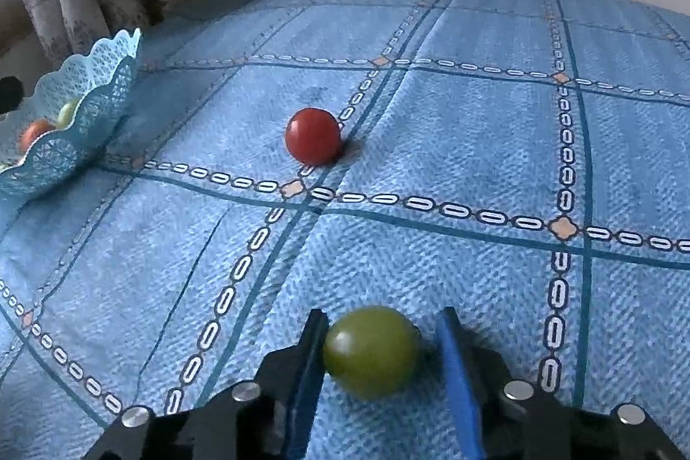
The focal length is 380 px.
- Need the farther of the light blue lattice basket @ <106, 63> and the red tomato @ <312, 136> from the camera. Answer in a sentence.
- Of the light blue lattice basket @ <106, 63> and the red tomato @ <312, 136>, the more remote from the camera is the light blue lattice basket.
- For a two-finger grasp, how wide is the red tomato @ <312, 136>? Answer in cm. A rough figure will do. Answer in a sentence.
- To grasp the red tomato @ <312, 136>, the gripper must open about 3 centimetres.
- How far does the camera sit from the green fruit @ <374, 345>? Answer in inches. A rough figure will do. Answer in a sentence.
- Along the camera's viewing axis, the green fruit @ <374, 345> is 4 inches out.
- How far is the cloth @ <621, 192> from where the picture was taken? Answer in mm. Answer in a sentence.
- The z-distance from the camera to the cloth @ <621, 192> is 155 millimetres.
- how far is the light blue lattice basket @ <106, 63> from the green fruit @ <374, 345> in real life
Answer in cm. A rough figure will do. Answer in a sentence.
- The Euclidean distance from the green fruit @ <374, 345> to the light blue lattice basket @ <106, 63> measures 38 centimetres.
